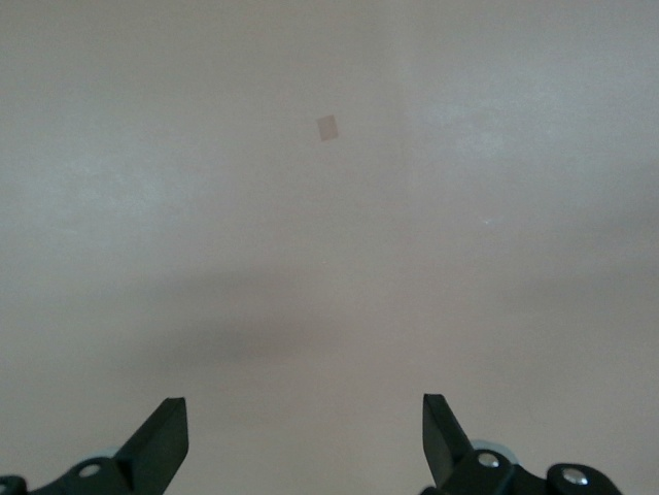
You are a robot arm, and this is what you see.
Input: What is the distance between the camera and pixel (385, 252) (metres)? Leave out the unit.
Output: 0.546
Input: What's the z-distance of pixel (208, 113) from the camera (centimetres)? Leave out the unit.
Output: 53.1
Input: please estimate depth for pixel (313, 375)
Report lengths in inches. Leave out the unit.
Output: 22.7
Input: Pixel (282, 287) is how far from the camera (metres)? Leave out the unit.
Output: 0.561
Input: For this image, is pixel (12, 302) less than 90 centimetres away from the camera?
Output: yes
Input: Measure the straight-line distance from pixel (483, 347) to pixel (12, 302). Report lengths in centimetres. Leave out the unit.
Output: 68.6
